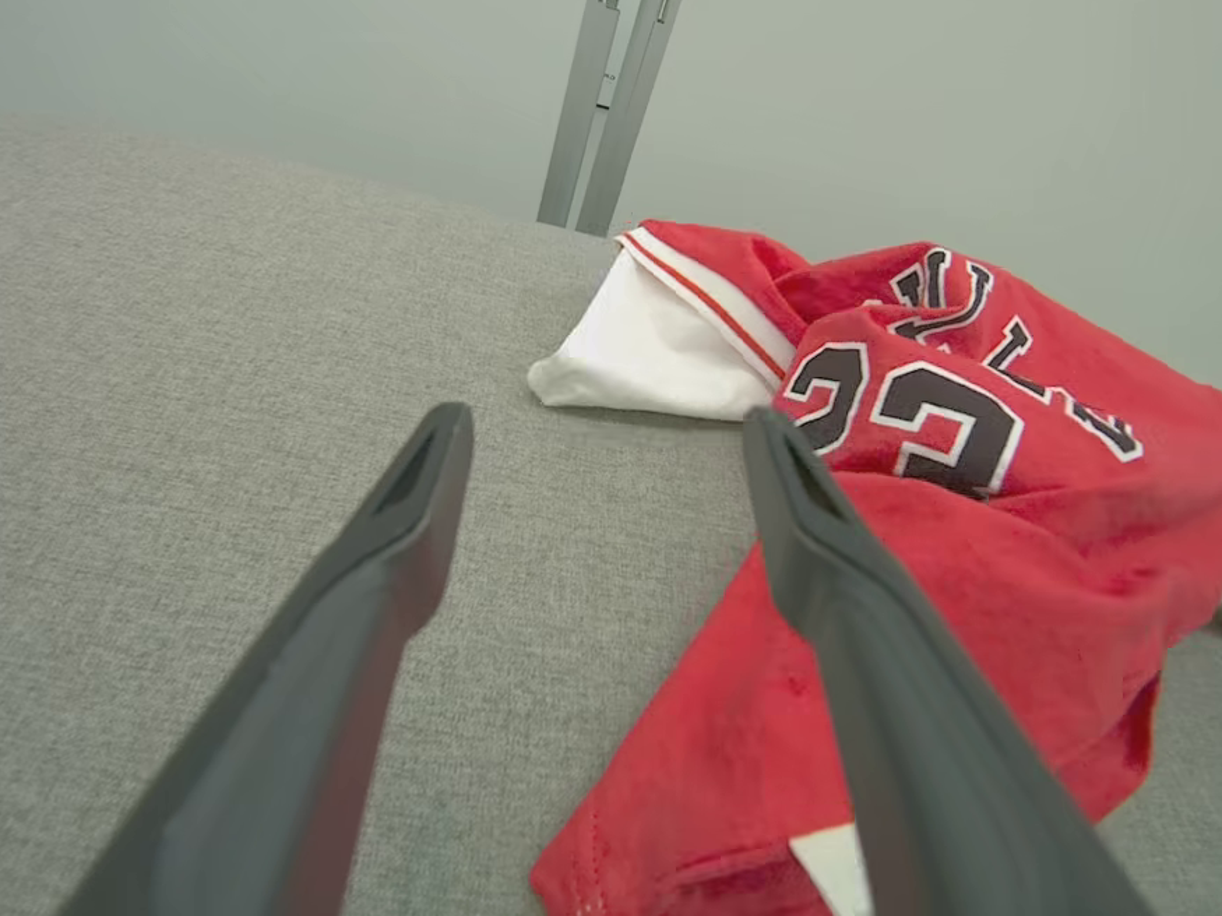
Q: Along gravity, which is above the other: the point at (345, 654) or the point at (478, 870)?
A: point at (345, 654)
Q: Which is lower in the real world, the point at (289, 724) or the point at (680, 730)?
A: point at (680, 730)
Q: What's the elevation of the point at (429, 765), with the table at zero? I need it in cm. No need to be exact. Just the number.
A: 0
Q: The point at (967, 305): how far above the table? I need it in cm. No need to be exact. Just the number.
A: 8
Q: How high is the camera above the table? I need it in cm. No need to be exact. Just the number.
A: 18
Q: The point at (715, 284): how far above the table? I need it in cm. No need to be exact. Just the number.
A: 5
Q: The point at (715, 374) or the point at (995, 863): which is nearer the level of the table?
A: point at (715, 374)
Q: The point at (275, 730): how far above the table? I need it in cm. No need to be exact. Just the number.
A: 11
